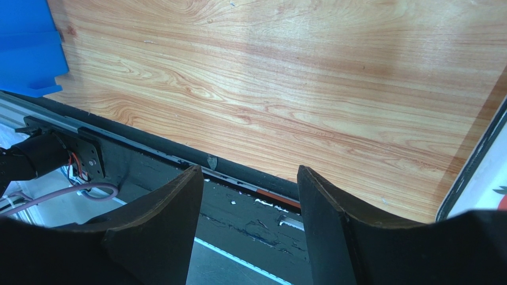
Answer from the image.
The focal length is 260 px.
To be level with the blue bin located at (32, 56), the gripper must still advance 8 in.
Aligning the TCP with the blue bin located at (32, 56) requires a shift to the left.
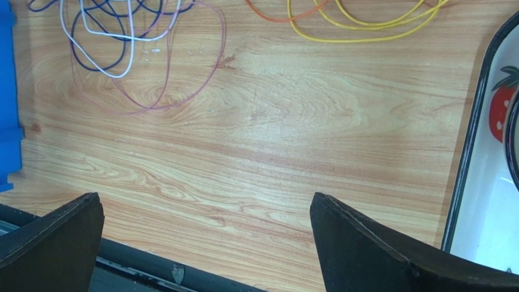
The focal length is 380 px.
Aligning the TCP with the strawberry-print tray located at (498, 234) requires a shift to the right.
